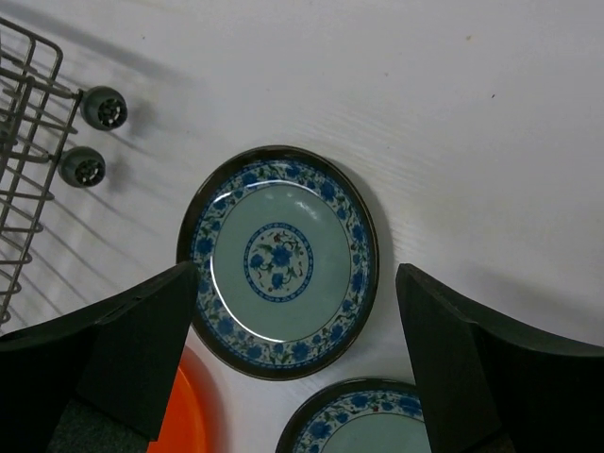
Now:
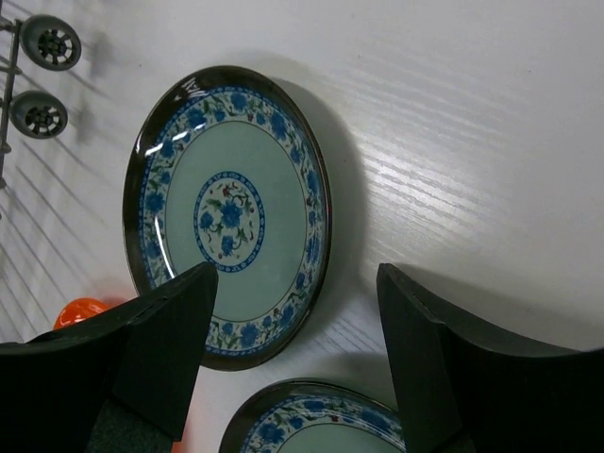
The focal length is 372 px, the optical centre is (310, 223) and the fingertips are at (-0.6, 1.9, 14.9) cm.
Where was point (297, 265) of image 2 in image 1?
[343, 294]
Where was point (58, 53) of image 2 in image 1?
[110, 117]
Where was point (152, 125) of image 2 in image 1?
[210, 184]
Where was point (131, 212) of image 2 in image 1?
[184, 254]
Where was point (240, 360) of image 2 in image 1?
[296, 371]
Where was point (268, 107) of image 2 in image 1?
[320, 177]
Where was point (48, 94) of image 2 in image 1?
[93, 150]
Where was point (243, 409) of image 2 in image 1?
[299, 411]
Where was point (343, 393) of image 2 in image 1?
[387, 384]
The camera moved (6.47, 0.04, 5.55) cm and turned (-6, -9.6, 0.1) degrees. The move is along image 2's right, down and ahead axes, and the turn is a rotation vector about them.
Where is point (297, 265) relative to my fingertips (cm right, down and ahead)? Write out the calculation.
Match in image 1: (343, 294)
Lens distortion: small
Corrected for the turn = (343, 294) rotated by (6, 9.6, -0.1) degrees = (407, 256)
Disparity in x = 407 − 297 = 110 px
Pixels from centre = 407 − 310 = 97 px
Depth = (focal length × move right − pixels from centre × move ahead) ÷ disparity = (372 × 6.47 − 97 × 5.55) ÷ 110 = (2406.84 − 538.35) ÷ 110 = 1868.49 ÷ 110 = 17.0 cm
Right of the camera = (x − centre x) × depth ÷ focal length = (297 − 310) × 17.0 ÷ 372 = -0.6 cm
Down from the camera = (y − centre y) × depth ÷ focal length = (265 − 223) × 17.0 ÷ 372 = 1.9 cm
Offset = (right, down, depth) − fingertips = (-0.6, 1.9, 17.0) − (-0.6, 1.9, 14.9) = (0.0, 0.0, 2.1) cm
If I closed now, would that point be between the fingertips? maybe
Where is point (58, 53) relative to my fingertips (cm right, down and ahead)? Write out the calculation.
Match in image 1: (110, 117)
Lens distortion: small
Corrected for the turn = (110, 117) rotated by (6, 9.6, -0.1) degrees = (179, 83)
Disparity in x = 179 − 58 = 121 px
Pixels from centre = 179 − 310 = -131 px
Depth = (focal length × move right − pixels from centre × move ahead) ÷ disparity = (372 × 6.47 − (-131) × 5.55) ÷ 121 = (2406.84 − (-727.05)) ÷ 121 = 3133.89 ÷ 121 = 25.9 cm
Right of the camera ≈ -17.8 cm
Down from the camera ≈ -12.1 cm
Offset = (right, down, depth) − fingertips = (-17.8, -12.1, 25.9) − (-0.6, 1.9, 14.9) = (-17.2, -14.0, 11.0) cm
If I closed now, would that point be between the fingertips? no
